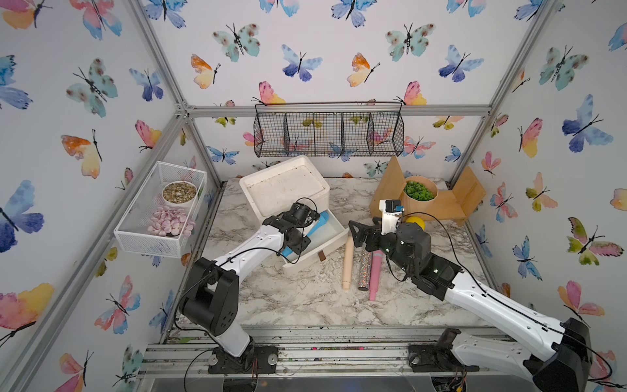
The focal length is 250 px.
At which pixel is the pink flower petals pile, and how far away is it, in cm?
(167, 221), 63.7 cm
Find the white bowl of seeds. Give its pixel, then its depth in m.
(176, 193), 0.735 m
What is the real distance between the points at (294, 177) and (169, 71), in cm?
55.1
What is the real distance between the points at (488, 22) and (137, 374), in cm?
149.2
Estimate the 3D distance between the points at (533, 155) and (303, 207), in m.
0.75
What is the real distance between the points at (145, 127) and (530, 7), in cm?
123.1
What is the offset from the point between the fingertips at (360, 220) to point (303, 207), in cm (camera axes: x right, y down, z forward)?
-16.8, -4.0, -1.2
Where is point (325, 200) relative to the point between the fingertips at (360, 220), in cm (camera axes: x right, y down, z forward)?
-10.1, -6.4, 14.9
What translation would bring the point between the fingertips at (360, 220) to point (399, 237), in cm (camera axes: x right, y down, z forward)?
5.6, 2.6, -19.5
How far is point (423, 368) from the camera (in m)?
0.73
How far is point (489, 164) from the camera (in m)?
0.99
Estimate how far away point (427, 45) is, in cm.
81.1
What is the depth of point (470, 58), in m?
0.83
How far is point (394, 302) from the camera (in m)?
0.87
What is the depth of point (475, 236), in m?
1.09
